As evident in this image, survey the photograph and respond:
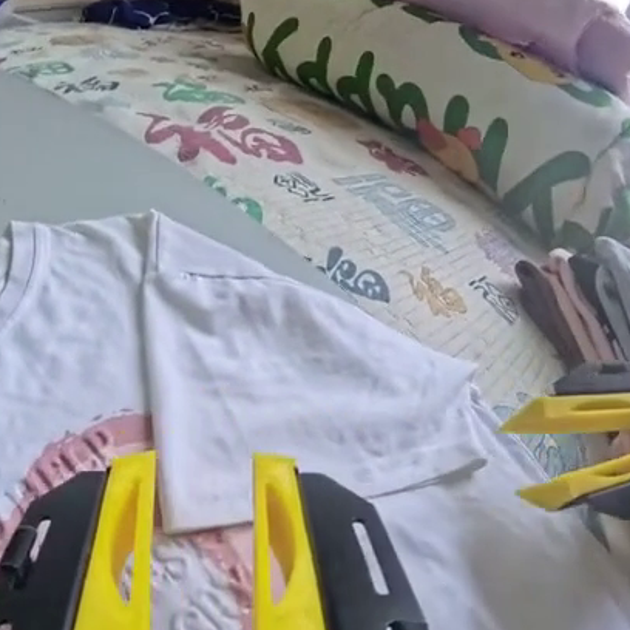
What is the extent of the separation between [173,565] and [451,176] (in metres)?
1.614

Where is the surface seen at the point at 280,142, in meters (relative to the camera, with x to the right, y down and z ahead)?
(-0.077, -0.488, 1.223)

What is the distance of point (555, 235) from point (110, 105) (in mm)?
1428

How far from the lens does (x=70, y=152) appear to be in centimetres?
85.8

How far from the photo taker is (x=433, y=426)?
567 mm

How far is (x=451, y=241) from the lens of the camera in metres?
1.115

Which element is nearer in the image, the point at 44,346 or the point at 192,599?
the point at 192,599

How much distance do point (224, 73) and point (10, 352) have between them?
179.3 cm

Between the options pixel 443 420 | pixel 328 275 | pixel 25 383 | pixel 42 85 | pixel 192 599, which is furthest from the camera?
pixel 42 85

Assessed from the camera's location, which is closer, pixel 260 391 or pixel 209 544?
pixel 209 544

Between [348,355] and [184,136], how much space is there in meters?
0.775

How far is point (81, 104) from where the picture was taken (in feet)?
3.743

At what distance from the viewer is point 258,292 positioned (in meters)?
0.643

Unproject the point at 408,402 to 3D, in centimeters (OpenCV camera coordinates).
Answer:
(12.8, 11.1, 58.5)

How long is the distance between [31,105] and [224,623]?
139.6 centimetres

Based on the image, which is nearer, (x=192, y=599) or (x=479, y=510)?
(x=192, y=599)

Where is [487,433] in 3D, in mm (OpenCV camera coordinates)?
(264, 160, 626)

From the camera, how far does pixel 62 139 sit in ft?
2.967

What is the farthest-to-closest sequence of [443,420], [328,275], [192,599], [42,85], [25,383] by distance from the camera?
[42,85]
[328,275]
[443,420]
[25,383]
[192,599]

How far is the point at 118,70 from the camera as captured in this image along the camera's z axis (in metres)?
1.528

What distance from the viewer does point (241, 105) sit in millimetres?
1434

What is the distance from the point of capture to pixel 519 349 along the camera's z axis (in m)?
0.875

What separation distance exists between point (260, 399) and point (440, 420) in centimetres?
25.3
